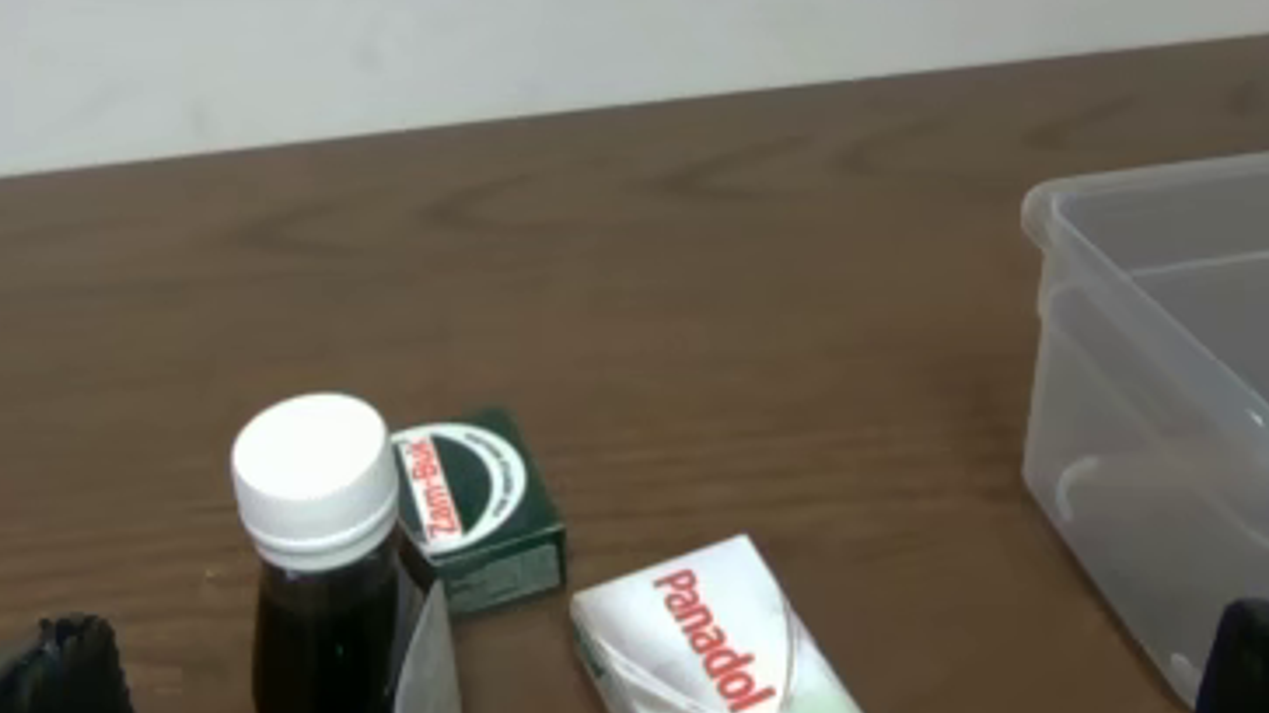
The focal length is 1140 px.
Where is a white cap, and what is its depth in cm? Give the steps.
Location: (316, 459)
Endpoints: (295, 398), (336, 564)
Size in the image = sqrt((336 - 295)**2 + (564 - 398)**2) = 171 px
Real size ~ 3.2 cm
Depth = focal length * real size / size in the image = 1140 * 3.2 / 171 = 21.3 cm
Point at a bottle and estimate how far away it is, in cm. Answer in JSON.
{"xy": [354, 679], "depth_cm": 21.9}
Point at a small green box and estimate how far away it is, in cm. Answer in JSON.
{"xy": [484, 526], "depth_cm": 31.3}
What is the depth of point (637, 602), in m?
0.284
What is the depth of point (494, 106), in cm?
61.6
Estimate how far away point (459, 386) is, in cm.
41.4
